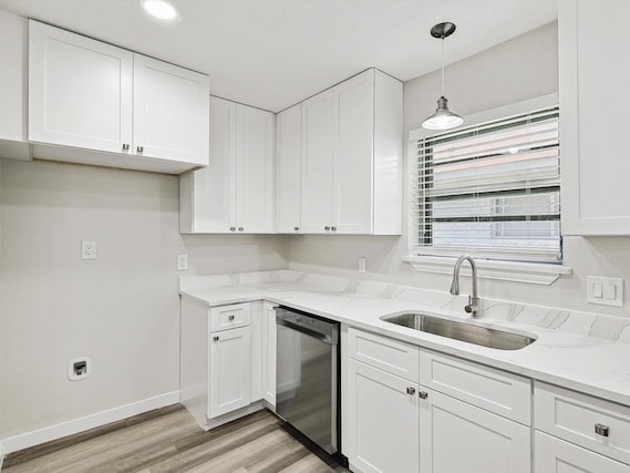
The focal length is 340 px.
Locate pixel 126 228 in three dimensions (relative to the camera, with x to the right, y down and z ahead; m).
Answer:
(-1.38, -0.06, 2.56)

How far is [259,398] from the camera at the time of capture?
2.57 metres

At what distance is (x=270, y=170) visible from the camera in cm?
309

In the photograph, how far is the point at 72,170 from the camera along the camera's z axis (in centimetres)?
235

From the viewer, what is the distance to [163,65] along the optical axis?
2183 mm

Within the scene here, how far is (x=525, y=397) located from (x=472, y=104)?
1639mm

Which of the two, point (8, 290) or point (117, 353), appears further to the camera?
point (117, 353)

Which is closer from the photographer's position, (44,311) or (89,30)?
(89,30)

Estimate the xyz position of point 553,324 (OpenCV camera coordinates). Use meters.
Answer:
(1.20, 0.44, 1.66)

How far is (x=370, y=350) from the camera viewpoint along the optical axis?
5.86 feet

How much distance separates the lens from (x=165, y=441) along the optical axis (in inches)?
89.7

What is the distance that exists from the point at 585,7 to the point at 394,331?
157cm

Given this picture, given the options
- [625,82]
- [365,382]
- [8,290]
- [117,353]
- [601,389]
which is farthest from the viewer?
[117,353]

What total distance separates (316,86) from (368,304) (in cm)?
163

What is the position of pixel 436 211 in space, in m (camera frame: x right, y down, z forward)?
(0.83, -0.17, 2.29)

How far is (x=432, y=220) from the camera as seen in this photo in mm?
2315

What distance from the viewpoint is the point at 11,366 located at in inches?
84.9

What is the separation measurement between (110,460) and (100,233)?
144cm

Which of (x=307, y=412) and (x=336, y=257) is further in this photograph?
(x=336, y=257)

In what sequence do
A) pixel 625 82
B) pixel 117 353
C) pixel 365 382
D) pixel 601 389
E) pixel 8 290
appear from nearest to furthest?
pixel 601 389 → pixel 625 82 → pixel 365 382 → pixel 8 290 → pixel 117 353

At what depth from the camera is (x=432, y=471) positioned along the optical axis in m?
1.49

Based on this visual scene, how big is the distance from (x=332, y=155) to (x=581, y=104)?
1514mm

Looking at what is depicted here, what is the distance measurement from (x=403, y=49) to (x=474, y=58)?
0.45m
